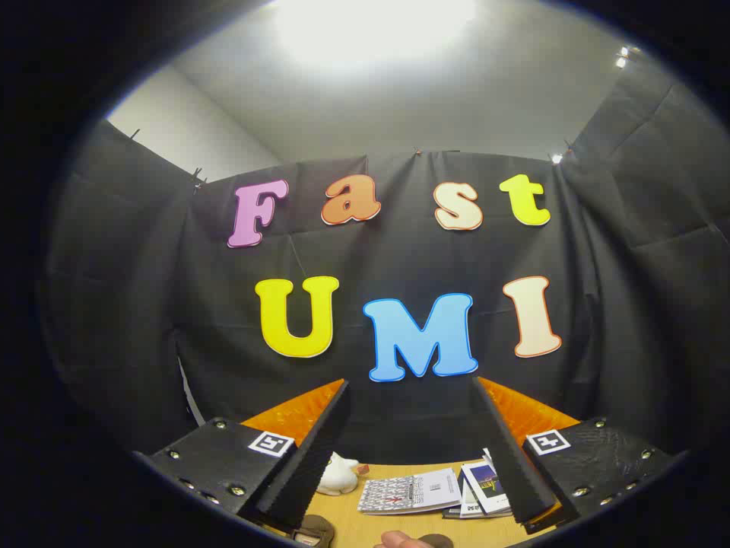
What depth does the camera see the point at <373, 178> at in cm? 94 centimetres
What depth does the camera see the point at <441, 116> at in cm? 167 centimetres
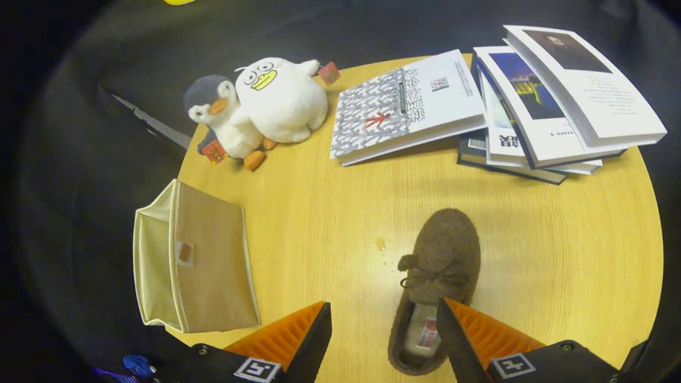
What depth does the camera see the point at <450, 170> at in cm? 34 centimetres
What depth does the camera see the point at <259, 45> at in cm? 54 centimetres
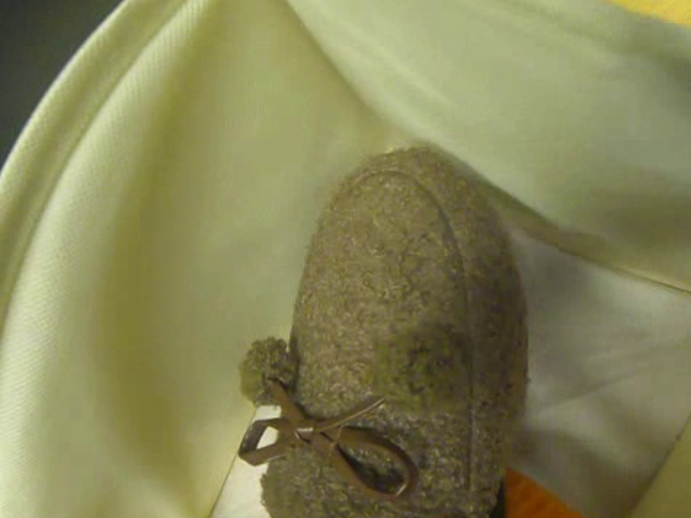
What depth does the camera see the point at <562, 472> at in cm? 18 centimetres
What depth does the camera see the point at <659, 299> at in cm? 17 centimetres
